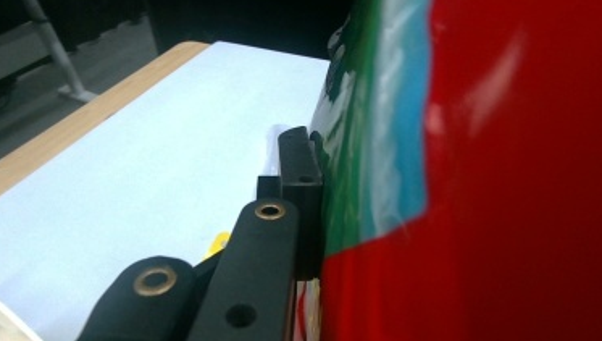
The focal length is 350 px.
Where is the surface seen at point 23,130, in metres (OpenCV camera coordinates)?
(-1.287, -0.187, 1.555)

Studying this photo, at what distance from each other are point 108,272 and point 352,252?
294 millimetres

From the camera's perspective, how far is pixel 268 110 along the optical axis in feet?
1.503

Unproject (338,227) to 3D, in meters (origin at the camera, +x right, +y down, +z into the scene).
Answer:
(0.008, 0.012, 0.075)

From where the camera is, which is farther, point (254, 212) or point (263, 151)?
point (263, 151)

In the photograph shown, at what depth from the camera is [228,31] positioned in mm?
1220

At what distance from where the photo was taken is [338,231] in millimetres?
75

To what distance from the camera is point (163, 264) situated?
0.215 feet

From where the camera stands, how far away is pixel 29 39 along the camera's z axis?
5.067 feet

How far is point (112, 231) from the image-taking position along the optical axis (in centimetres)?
32.3

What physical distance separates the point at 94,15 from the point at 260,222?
264.1 centimetres

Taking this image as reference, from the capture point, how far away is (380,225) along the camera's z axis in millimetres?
62

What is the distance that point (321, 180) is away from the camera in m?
0.091

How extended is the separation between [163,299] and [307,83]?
0.473 metres

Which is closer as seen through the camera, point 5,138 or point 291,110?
point 291,110

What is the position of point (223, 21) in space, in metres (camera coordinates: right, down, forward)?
(-0.274, -0.523, 1.222)

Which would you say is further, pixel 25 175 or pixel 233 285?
pixel 25 175

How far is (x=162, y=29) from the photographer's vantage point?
1444 millimetres

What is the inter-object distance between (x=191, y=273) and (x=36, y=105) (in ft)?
6.994

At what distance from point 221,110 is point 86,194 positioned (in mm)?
191

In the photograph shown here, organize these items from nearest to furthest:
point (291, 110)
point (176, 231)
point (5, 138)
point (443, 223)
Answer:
point (443, 223) → point (176, 231) → point (291, 110) → point (5, 138)

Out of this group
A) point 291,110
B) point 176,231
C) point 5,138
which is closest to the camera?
point 176,231

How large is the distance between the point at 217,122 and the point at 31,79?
6.793ft
